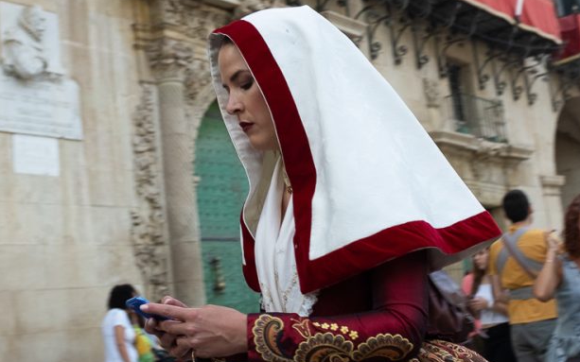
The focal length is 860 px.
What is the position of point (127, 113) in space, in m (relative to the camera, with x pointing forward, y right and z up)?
(8.65, -1.63, 0.67)

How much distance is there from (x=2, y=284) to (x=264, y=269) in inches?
228

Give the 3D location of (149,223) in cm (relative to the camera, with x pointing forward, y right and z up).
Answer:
(855, -139, -42)

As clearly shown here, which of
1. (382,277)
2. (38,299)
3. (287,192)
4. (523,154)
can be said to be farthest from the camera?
(523,154)

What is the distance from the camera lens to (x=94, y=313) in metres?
7.87

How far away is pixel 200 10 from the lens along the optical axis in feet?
31.0

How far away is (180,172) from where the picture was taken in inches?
348

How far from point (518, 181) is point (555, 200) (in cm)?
151

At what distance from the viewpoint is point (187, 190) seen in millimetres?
8822

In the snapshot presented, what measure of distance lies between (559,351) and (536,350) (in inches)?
44.3

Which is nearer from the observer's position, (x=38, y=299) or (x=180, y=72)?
(x=38, y=299)

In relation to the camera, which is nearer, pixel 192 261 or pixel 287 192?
pixel 287 192

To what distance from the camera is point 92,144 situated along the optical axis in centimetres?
819

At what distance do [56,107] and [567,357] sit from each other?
5163mm

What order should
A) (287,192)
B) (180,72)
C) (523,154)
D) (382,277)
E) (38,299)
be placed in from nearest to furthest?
(382,277) < (287,192) < (38,299) < (180,72) < (523,154)

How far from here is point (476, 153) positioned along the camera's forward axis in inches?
569

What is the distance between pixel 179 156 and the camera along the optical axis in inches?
350

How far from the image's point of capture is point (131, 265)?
8.32m

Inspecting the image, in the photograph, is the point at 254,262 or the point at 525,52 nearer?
the point at 254,262

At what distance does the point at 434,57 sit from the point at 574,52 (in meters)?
4.35

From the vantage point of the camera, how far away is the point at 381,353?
60.7 inches

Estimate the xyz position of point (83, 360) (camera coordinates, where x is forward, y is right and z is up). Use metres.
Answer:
(7.72, -1.82, -1.58)

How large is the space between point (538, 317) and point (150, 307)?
15.2ft
